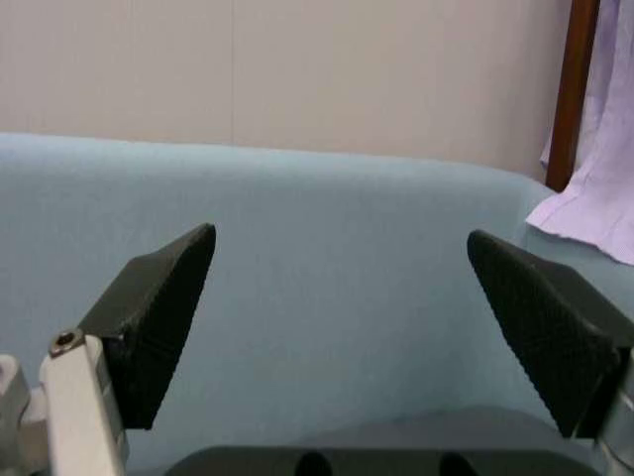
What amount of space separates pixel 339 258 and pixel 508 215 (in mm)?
366

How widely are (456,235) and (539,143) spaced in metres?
0.40

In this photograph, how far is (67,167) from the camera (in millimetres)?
481

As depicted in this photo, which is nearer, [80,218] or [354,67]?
[80,218]

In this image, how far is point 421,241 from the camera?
0.62 m

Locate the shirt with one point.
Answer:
(593, 198)

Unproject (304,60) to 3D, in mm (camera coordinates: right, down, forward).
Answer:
(-21, -290, 689)

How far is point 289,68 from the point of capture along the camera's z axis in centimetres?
68.7

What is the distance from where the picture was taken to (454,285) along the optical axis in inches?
25.48

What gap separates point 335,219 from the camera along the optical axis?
0.57m

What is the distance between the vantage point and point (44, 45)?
566mm

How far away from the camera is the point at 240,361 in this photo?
572mm

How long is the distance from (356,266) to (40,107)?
620 millimetres

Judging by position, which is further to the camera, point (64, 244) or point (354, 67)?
point (354, 67)

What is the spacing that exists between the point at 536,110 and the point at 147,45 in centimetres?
91.1

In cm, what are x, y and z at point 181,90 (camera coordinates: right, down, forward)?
(-27.1, -23.0, 65.1)

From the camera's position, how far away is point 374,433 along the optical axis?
0.63m
